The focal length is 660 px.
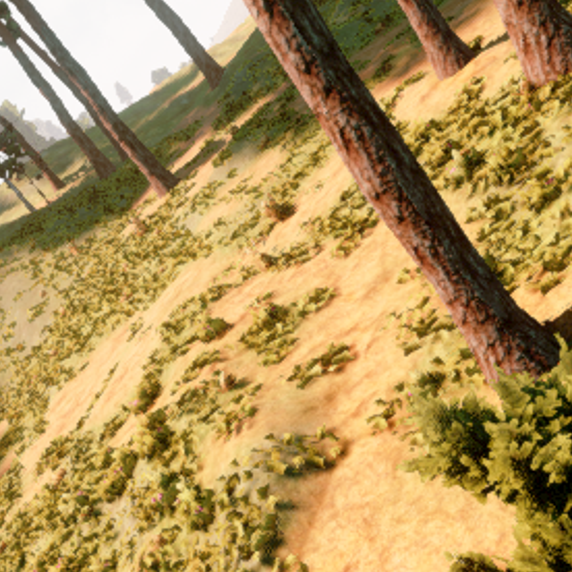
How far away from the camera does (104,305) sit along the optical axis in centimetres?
2279

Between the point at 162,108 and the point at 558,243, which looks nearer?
the point at 558,243

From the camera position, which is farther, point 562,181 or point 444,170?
point 444,170

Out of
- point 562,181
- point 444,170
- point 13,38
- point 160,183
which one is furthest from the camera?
point 13,38

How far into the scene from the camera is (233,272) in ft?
56.5

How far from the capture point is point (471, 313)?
723cm

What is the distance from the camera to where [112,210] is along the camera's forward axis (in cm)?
3205

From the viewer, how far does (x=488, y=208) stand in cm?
1116

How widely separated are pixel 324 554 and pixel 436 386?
2.56 m

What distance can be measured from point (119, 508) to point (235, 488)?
3846mm

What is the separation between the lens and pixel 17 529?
48.2 feet

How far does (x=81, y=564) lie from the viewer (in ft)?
36.8

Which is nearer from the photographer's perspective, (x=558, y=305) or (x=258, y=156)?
(x=558, y=305)

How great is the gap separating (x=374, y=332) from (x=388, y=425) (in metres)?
2.34

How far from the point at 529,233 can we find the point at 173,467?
6544mm

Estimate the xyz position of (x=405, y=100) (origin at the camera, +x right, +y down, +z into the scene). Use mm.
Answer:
(2839, -4410, 16794)

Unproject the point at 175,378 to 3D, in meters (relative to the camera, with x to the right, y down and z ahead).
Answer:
(-2.33, 1.96, 13.53)

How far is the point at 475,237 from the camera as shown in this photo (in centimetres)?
1096

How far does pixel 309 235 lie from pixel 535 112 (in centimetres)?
595

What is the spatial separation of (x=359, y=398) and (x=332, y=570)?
2.77 m

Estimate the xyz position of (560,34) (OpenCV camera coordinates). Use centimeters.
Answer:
(441, -401, 1147)

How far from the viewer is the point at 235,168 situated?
23.6 metres

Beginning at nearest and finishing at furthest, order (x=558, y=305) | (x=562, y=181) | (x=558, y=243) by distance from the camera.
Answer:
1. (x=558, y=305)
2. (x=558, y=243)
3. (x=562, y=181)
